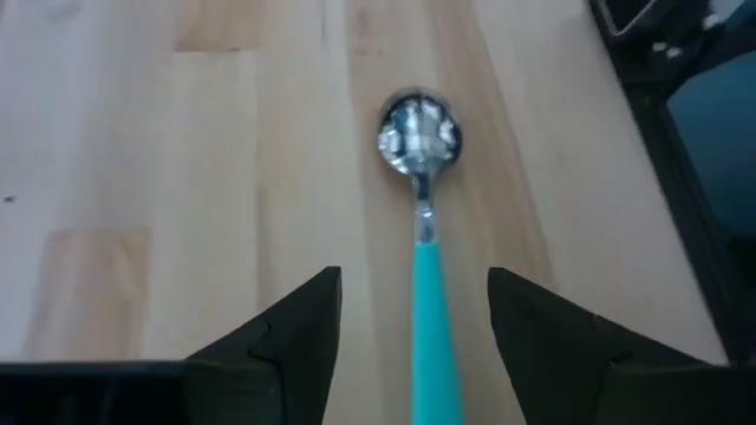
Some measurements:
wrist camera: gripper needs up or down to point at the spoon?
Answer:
up
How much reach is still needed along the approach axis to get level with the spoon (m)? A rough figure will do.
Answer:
0.08 m
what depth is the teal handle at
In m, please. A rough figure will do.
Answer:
0.14 m
